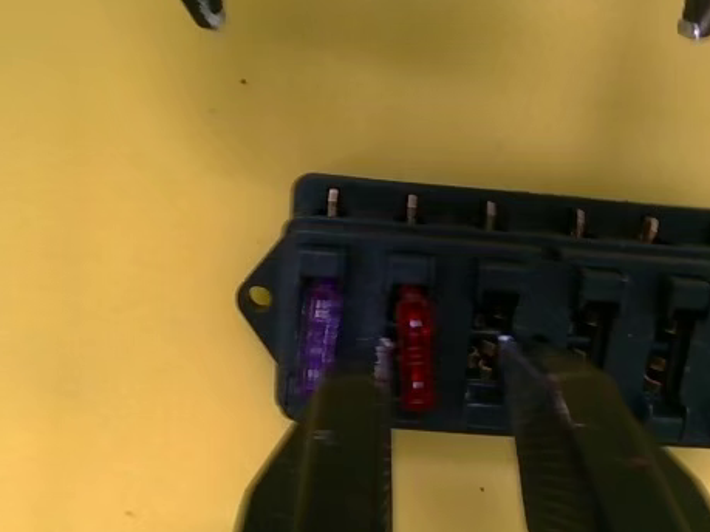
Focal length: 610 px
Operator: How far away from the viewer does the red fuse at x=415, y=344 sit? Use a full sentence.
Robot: Judging by eye, the red fuse at x=415, y=344 is 3.9 inches from the camera.
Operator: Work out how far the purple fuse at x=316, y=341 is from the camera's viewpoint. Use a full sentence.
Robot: Along the camera's viewing axis, the purple fuse at x=316, y=341 is 3.9 inches out.
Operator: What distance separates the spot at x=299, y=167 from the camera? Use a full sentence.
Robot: The spot at x=299, y=167 sits 4.6 inches from the camera.
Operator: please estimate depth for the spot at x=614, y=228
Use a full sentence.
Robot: Judging by eye, the spot at x=614, y=228 is 4.2 inches from the camera.
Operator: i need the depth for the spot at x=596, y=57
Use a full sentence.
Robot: The image puts the spot at x=596, y=57 at a depth of 4.7 inches.
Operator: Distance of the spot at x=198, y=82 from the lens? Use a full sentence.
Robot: Relative to the camera, the spot at x=198, y=82 sits at a depth of 4.6 inches.
